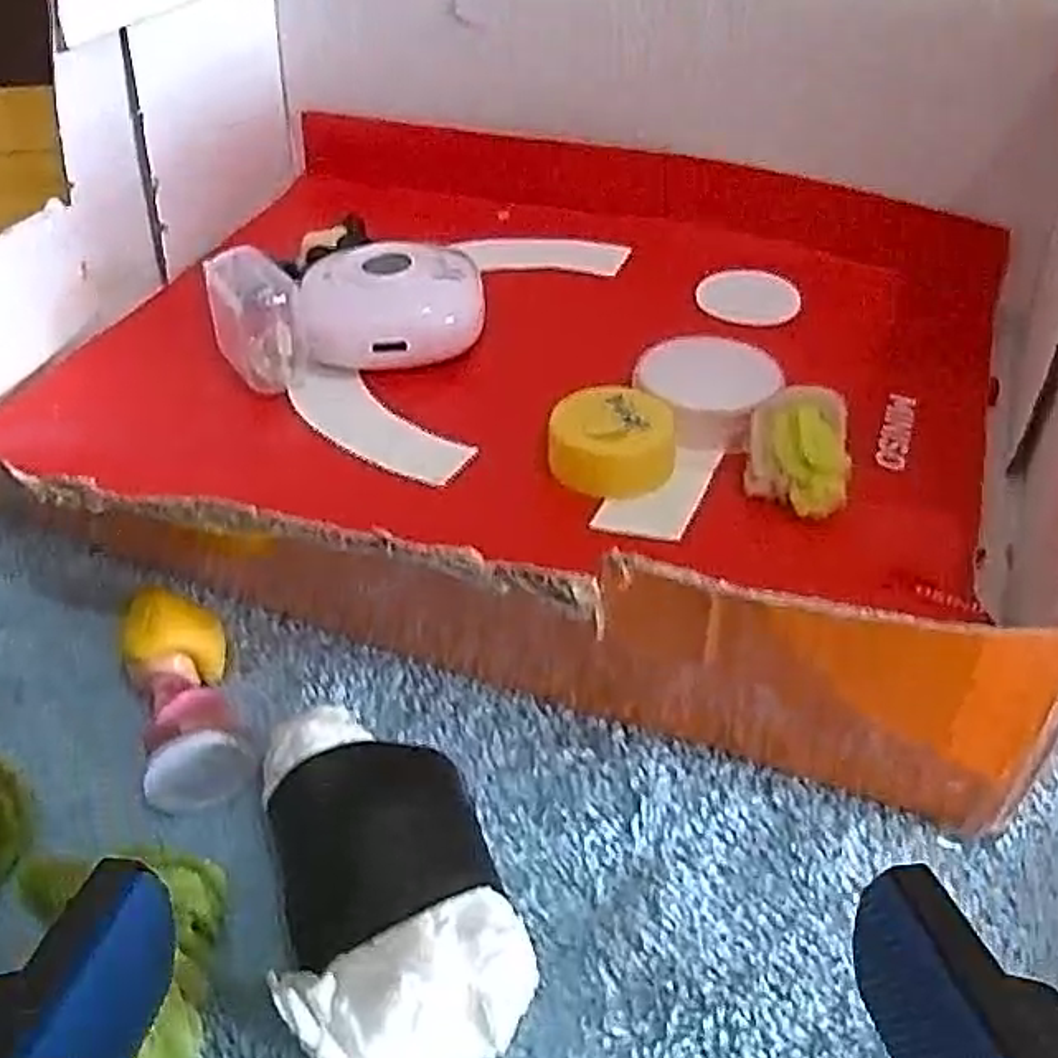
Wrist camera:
At what distance from the camera does the yellow disc located at (611,433) appear?
Answer: 227 millimeters
Ignore everything else; how wide is the yellow disc located at (611,433)?
Answer: 29 millimeters
Which is closest to the camera between the yellow cap located at (162,619) and the orange cardboard box?
Answer: the yellow cap
Distance between the yellow cap located at (162,619) and the orange cardboard box located at (931,151) please
Answer: 255 millimeters
